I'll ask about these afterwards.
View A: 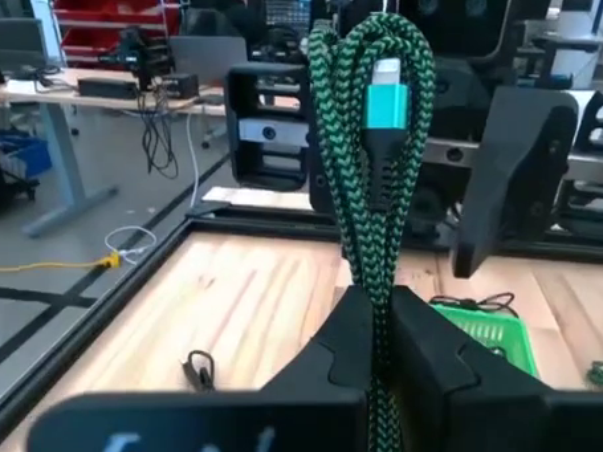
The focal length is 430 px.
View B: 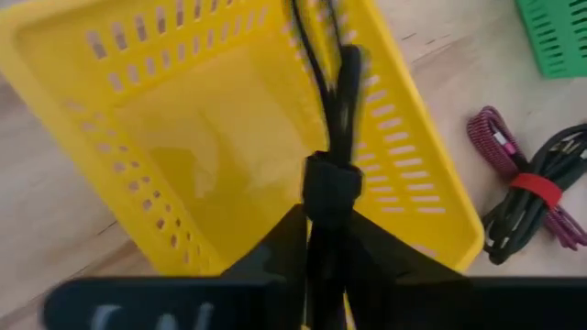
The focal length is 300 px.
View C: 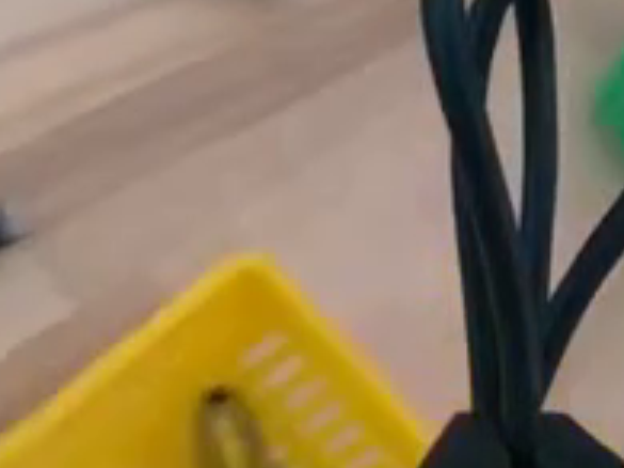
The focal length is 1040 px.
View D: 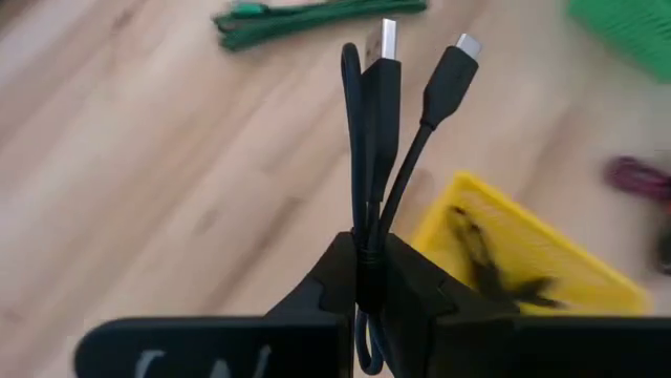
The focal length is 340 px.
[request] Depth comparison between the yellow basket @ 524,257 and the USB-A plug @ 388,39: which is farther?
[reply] The yellow basket
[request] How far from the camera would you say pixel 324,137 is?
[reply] 25.5 centimetres
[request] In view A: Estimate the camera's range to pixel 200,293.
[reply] 56.3 centimetres
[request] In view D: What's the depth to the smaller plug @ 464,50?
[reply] 9.6 centimetres
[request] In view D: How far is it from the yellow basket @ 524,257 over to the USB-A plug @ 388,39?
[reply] 20.4 centimetres
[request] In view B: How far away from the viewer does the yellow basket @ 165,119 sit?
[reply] 13.0 centimetres
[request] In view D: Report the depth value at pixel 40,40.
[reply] 23.1 centimetres
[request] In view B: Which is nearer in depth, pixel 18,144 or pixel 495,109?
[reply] Pixel 18,144
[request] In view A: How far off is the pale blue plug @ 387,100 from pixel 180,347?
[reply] 44.0 centimetres
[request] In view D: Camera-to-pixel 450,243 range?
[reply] 25.6 centimetres
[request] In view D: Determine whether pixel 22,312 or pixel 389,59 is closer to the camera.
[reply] Pixel 389,59
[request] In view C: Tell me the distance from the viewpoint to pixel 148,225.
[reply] 29.6 centimetres
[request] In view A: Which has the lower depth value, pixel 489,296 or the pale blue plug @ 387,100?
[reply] The pale blue plug @ 387,100
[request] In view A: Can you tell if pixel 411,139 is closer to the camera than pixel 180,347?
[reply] Yes
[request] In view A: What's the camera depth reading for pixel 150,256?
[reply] 61.3 centimetres
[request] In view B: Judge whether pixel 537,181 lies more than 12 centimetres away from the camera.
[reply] Yes
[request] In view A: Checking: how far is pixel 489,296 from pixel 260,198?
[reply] 44.5 centimetres
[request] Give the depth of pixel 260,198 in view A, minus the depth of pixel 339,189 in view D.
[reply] 56.2 centimetres
